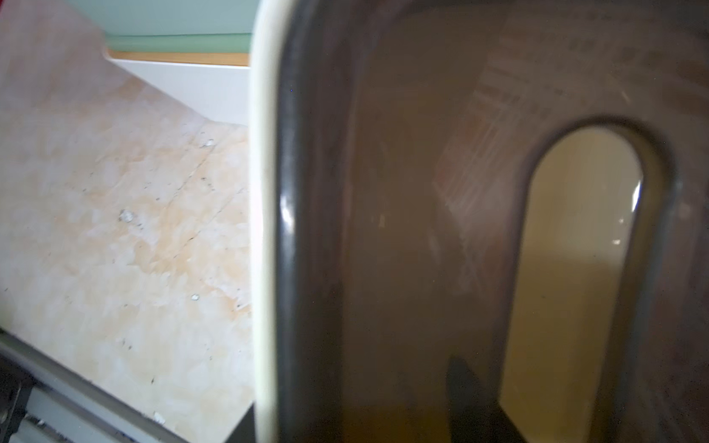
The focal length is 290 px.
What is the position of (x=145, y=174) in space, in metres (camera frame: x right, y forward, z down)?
(-0.230, 0.323, -0.049)

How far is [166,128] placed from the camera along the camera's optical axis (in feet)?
1.065

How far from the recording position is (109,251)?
1.052 ft

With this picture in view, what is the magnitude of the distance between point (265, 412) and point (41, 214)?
18.32 inches

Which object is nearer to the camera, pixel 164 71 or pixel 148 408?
pixel 164 71

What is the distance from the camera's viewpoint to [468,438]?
7.9 cm

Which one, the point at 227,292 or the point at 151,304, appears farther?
the point at 151,304

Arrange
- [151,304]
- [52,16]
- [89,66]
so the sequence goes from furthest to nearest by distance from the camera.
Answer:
[52,16] → [89,66] → [151,304]

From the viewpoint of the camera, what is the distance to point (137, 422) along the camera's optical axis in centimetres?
27.6

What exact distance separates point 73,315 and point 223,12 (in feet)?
1.149

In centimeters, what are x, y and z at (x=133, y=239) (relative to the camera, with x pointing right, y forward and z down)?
(-23.3, 31.3, 1.7)

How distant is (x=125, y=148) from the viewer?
1.113 feet

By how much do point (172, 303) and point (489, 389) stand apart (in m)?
0.293

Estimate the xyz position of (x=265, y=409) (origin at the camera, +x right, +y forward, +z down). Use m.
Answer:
(-0.021, 0.069, 0.041)

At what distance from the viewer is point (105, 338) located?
0.303 metres

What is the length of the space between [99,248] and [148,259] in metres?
0.074

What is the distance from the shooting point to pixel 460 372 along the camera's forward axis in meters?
0.074

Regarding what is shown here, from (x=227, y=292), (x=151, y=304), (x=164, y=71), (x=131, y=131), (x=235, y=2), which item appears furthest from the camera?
(x=131, y=131)

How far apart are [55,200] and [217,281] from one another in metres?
0.260

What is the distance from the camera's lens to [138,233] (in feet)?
1.025

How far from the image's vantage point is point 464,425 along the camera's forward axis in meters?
0.081

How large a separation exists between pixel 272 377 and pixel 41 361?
41.8 centimetres

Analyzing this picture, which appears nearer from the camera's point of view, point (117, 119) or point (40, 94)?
point (117, 119)
